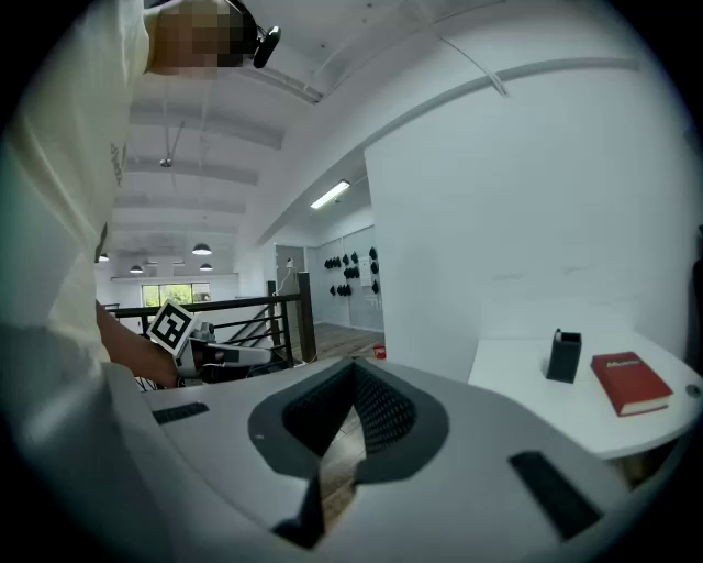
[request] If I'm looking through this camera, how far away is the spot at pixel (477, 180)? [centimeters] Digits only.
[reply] 62.6
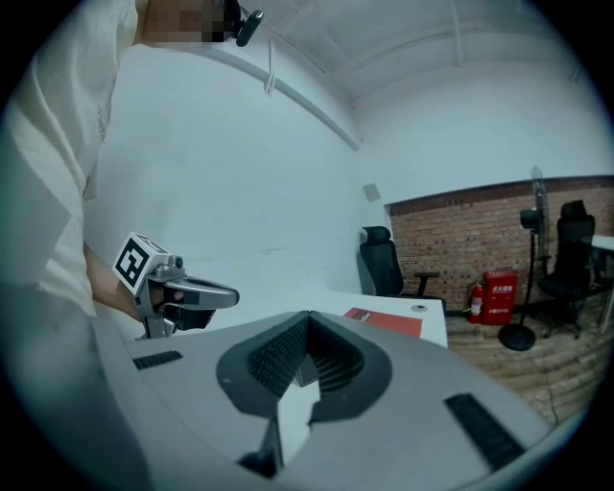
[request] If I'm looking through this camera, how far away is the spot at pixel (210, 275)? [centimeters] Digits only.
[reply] 41.6
